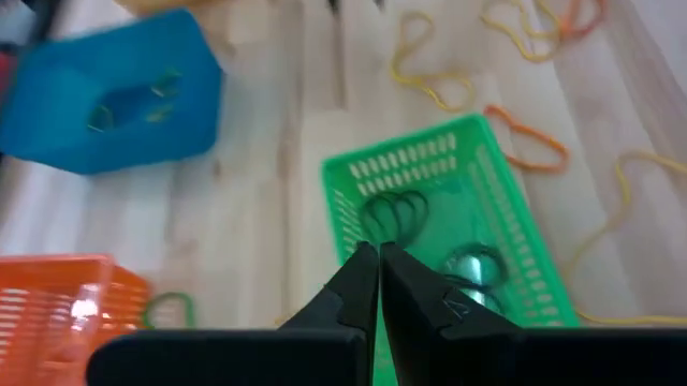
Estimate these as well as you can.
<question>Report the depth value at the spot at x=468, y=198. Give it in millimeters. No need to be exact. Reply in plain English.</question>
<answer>The depth is 259 mm.</answer>
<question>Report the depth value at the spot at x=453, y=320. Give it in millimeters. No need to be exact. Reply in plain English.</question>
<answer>The depth is 60 mm.</answer>
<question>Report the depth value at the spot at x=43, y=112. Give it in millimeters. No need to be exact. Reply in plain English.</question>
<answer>The depth is 345 mm.</answer>
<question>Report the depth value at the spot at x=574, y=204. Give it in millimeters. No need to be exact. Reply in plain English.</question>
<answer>The depth is 244 mm.</answer>
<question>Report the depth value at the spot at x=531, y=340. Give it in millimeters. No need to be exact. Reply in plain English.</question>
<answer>The depth is 35 mm.</answer>
